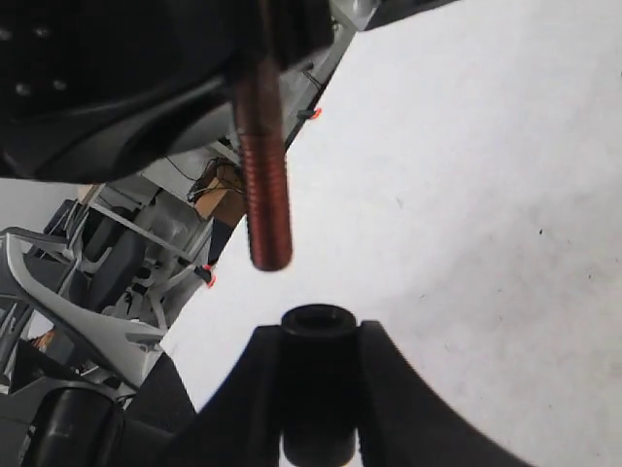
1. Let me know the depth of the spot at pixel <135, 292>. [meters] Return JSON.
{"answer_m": 2.96}
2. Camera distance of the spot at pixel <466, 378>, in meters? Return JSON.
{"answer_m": 0.32}
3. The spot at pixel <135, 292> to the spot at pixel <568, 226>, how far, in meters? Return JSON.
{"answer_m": 2.97}
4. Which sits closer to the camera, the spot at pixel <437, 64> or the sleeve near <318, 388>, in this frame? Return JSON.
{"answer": "sleeve near <318, 388>"}
